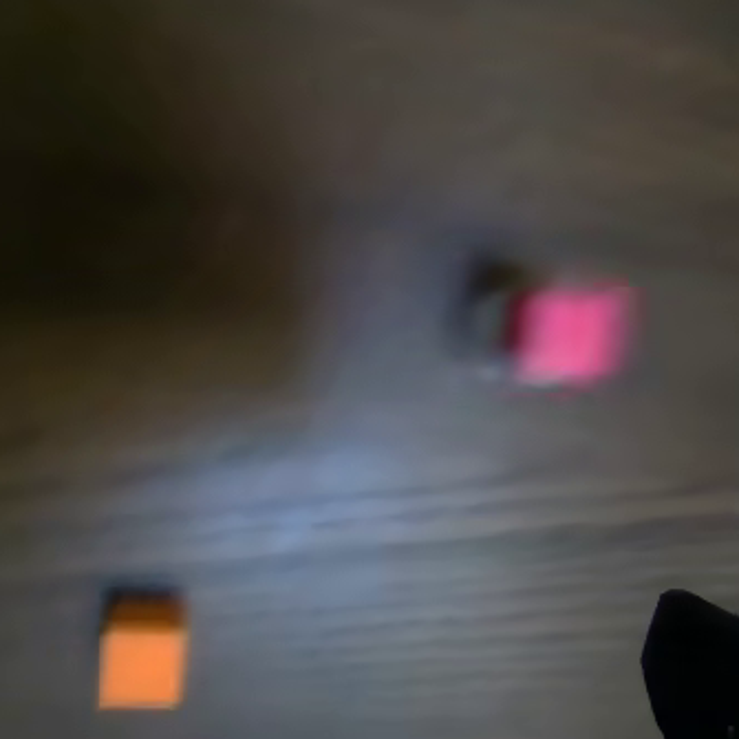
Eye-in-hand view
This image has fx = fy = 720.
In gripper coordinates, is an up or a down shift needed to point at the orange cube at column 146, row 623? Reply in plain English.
In the gripper frame, the vertical direction toward the orange cube at column 146, row 623 is down.

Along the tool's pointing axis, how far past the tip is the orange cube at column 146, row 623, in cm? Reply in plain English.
The approach-axis offset between the TCP and the orange cube at column 146, row 623 is 10.3cm.

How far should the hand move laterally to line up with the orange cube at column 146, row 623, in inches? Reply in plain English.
Taken left-right from the claw, the orange cube at column 146, row 623 is located 2.3in to the left.

